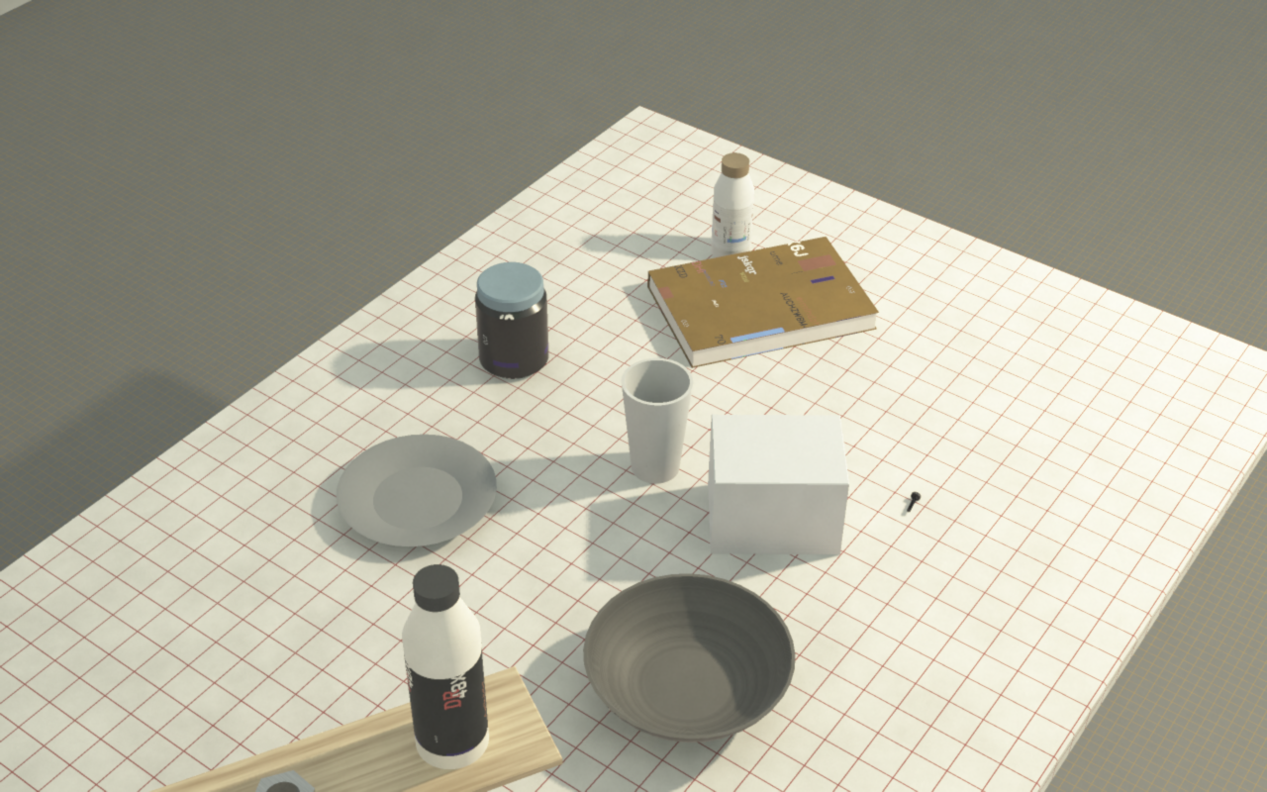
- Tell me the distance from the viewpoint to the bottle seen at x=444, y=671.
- That's 1.11 m.
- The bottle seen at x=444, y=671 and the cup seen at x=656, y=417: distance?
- I get 0.47 m.
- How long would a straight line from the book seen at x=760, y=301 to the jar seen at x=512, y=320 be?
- 0.28 m or so.
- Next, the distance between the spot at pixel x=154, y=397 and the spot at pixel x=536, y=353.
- It's about 1.18 m.
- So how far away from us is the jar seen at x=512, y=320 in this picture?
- Maybe 1.64 m.
